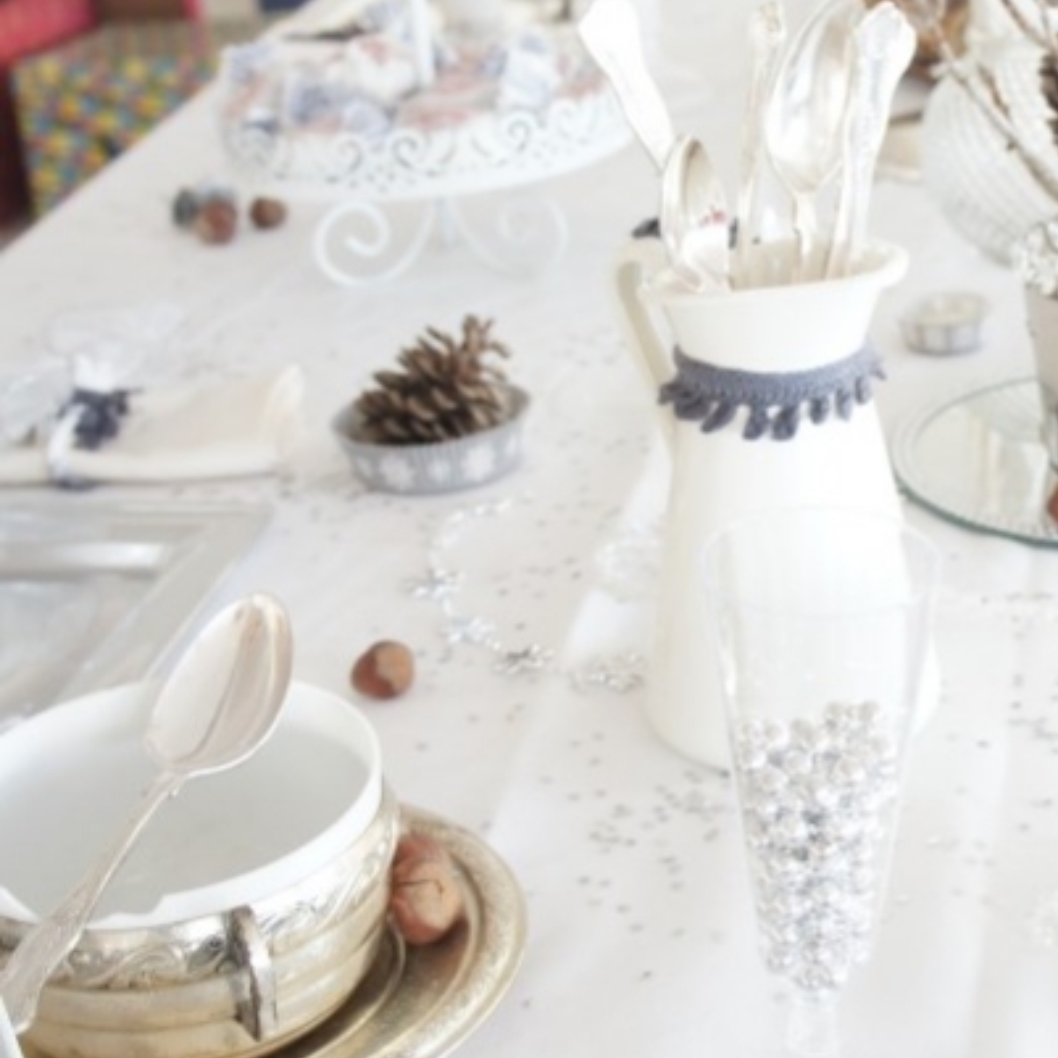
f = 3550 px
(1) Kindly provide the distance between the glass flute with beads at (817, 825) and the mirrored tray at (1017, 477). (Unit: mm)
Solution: The distance is about 439 mm.
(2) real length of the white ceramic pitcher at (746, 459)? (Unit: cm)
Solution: Approximately 15.9 cm.
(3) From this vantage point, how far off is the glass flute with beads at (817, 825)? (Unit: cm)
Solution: Its depth is about 102.2 cm.
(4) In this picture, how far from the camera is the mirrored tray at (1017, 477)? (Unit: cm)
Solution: Depth: 144.4 cm.
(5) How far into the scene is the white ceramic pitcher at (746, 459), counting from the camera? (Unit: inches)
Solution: Looks like 47.2 in.
